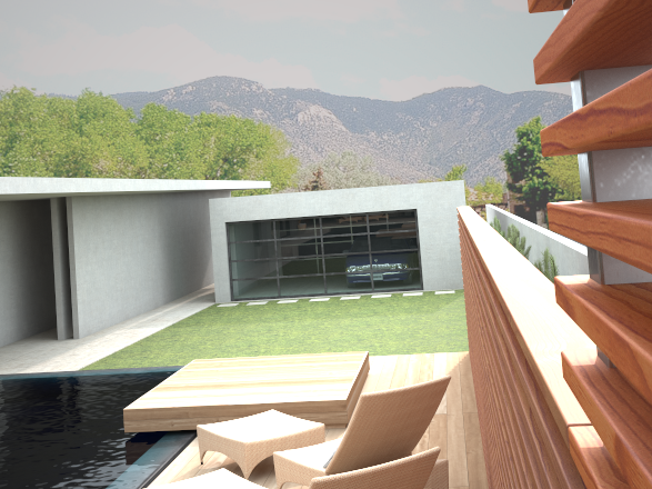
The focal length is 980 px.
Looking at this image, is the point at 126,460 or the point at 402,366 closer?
the point at 126,460

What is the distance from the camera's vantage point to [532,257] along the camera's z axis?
1890 centimetres

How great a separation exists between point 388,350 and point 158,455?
8.58m

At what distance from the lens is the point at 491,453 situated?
5284mm

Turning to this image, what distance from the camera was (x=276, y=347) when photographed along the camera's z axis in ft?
58.4

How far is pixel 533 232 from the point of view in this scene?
18110 mm

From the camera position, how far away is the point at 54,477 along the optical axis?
7.84 metres

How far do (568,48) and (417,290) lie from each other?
25.3 metres

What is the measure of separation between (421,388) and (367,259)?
19947 millimetres

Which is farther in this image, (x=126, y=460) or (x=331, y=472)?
(x=126, y=460)

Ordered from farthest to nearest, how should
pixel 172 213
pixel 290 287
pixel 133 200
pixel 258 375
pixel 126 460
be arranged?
pixel 172 213 > pixel 290 287 > pixel 133 200 > pixel 258 375 > pixel 126 460

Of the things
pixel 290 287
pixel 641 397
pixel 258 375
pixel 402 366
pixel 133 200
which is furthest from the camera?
pixel 290 287

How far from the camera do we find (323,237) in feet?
86.1

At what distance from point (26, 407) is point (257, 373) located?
8.41 ft

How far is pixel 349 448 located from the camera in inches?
247

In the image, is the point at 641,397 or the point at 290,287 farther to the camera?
the point at 290,287

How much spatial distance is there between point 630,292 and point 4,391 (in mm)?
11593

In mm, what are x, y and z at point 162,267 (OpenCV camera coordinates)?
(-4478, 607, 27079)

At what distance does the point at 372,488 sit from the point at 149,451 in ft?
14.0

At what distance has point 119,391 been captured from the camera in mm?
11189

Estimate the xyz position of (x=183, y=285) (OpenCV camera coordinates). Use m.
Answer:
(-4.18, 1.17, 29.13)

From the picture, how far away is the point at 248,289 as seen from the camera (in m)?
26.6

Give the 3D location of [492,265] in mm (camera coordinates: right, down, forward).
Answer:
(570, 66, 3421)
